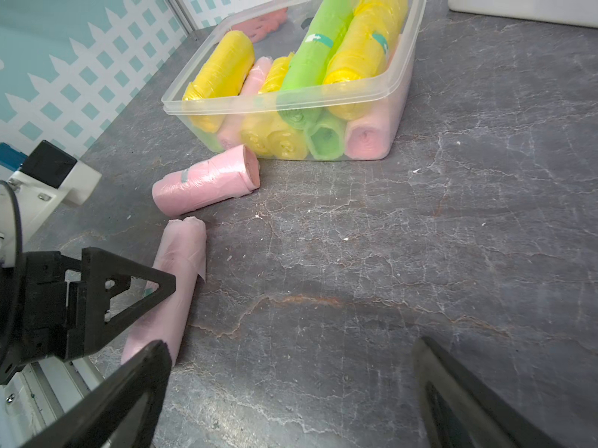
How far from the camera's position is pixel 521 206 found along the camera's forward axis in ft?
0.686

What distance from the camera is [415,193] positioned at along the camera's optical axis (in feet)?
0.802

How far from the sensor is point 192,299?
273 millimetres

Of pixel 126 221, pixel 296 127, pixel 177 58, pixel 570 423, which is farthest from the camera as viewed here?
pixel 177 58

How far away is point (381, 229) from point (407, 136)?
11.1 cm

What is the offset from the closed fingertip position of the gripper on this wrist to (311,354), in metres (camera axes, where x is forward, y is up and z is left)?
(0.111, -0.051, -0.013)

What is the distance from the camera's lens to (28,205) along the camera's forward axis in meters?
0.192

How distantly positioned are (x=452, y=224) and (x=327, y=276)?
0.115 meters

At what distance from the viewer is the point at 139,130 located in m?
0.537

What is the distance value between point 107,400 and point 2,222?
0.213m

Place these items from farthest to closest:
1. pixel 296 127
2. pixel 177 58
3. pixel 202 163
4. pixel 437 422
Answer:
pixel 177 58, pixel 202 163, pixel 296 127, pixel 437 422

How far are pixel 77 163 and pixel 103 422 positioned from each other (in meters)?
0.219

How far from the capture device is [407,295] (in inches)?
8.08

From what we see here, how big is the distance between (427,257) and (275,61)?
31.2cm

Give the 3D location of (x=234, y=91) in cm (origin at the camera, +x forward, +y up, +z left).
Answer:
(33.9, 17.1, 8.9)

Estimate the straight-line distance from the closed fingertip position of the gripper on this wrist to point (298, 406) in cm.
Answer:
12.6

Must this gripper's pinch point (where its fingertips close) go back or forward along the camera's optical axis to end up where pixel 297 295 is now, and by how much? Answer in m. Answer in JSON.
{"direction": "forward", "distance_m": 0.139}

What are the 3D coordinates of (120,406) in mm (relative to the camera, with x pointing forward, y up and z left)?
(72, -50, 52)

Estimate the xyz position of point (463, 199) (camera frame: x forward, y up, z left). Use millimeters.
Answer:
(227, 20, -144)

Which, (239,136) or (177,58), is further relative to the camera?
(177,58)

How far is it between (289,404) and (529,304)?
0.183 metres

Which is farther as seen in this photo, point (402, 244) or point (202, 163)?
point (202, 163)

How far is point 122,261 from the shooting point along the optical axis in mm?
196

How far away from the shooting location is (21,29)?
49.2cm

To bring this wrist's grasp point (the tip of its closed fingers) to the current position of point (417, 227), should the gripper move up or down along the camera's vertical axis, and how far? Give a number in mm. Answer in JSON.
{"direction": "up", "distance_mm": 46}

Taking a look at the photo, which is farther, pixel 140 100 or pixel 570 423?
pixel 140 100

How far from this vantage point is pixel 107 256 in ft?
0.611
